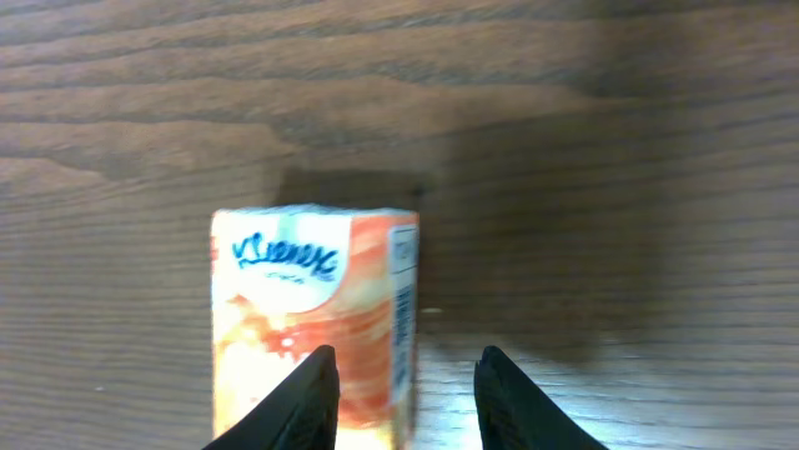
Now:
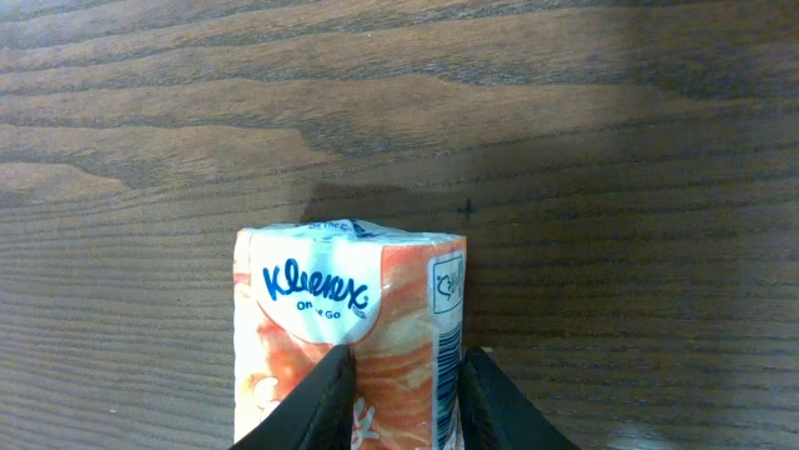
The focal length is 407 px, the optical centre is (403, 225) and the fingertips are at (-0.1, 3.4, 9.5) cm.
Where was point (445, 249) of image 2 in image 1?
[402, 220]
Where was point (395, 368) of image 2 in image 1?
[358, 325]
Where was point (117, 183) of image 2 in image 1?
[97, 175]
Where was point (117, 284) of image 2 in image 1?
[101, 270]
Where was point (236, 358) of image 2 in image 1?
[214, 330]
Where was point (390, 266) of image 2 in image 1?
[356, 234]
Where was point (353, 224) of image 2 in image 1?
[319, 205]
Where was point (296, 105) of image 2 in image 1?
[265, 102]
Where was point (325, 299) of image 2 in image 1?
[290, 266]
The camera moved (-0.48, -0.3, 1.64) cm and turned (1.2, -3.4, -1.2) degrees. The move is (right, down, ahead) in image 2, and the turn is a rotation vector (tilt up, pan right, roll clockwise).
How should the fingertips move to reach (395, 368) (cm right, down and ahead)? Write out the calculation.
Match in image 1: (358, 325)
Lens distortion: small
With the camera's turn undone = (358, 325) rotated by (-1.2, 3.4, 1.2) degrees = (380, 333)
Disparity in y = 333 - 368 = -35 px
Pixels from centre = 333 - 225 = 108 px
Depth = (focal length * move down - pixels from centre * move ahead) / disparity = (407 * (-0.3) - 108 * 1.64) / (-35) = (-122.1 - 177.12) / (-35) = -299.22 / (-35) = 8.5 cm
Right of the camera = (x - centre x) * depth / focal length = (395 - 403) * 8.5 / 407 = -0.2 cm
Down from the camera = (y - centre y) * depth / focal length = (368 - 225) * 8.5 / 407 = 3.0 cm
Offset = (right, down, depth) - fingertips = (-0.2, 3.0, 8.5) - (-0.1, 3.4, 9.5) = (-0.1, -0.4, -1.0) cm
Would the fingertips close on that exact spot? yes
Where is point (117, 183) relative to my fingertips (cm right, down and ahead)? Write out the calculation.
Match in image 1: (97, 175)
Lens distortion: small, but the shift is too small to rely on once the turn is undone
Estimated depth: about 15.1 cm
Right of the camera = (x - centre x) * depth / focal length = (117 - 403) * 15.1 / 407 = -10.6 cm
Down from the camera = (y - centre y) * depth / focal length = (183 - 225) * 15.1 / 407 = -1.6 cm
Offset = (right, down, depth) - fingertips = (-10.6, -1.6, 15.1) - (-0.1, 3.4, 9.5) = (-10.5, -5.0, 5.6) cm
Would the fingertips close on that exact spot? no
